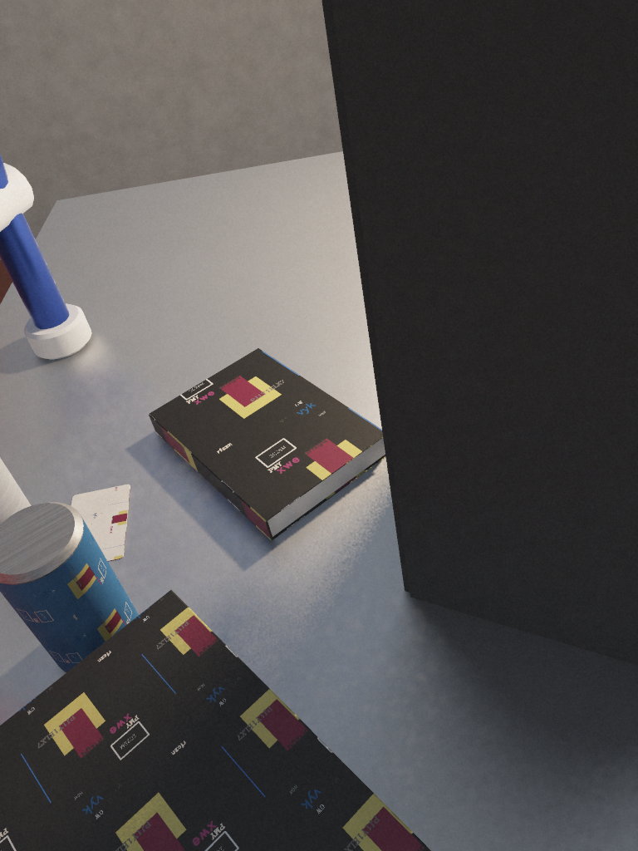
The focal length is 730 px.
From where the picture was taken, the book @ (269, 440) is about 642 mm away.
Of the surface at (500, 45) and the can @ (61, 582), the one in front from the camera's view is the surface at (500, 45).
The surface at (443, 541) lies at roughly 467 mm from the camera.
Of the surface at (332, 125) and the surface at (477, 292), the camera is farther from the surface at (332, 125).
